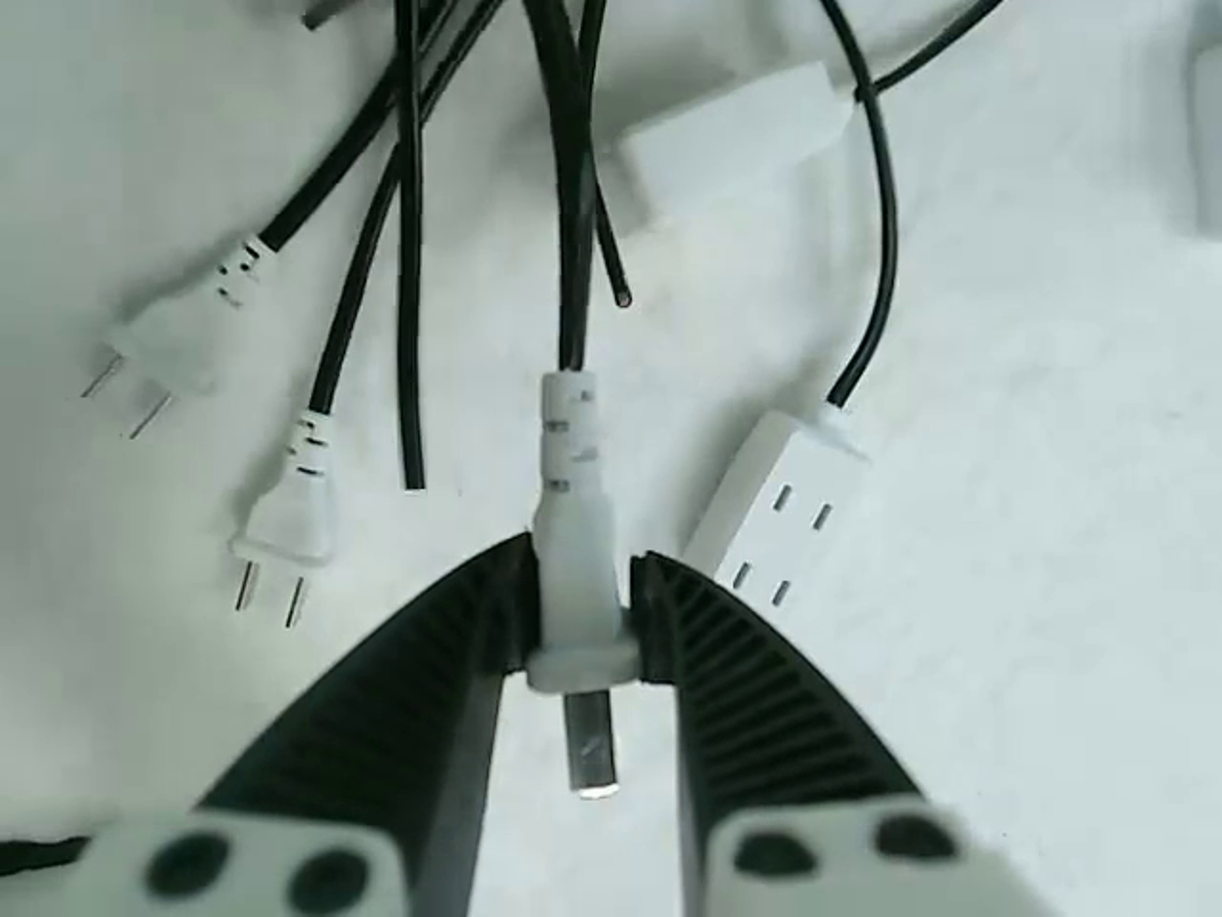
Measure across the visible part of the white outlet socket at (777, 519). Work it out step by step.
Real size ≈ 3.1 cm
Opposite edges: (714, 494), (831, 541)
Size in the image = sqrt((831 - 714)^2 + (541 - 494)^2) = 126 px
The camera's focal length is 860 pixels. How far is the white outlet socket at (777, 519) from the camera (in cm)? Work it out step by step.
Depth = focal length * real size / size in the image = 860 * 3.1 / 126 = 21.2 cm
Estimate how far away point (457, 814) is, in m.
0.090
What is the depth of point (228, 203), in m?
0.189
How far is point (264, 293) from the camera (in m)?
0.193
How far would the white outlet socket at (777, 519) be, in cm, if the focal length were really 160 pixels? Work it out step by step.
Depth = focal length * real size / size in the image = 160 * 3.1 / 126 = 3.9 cm
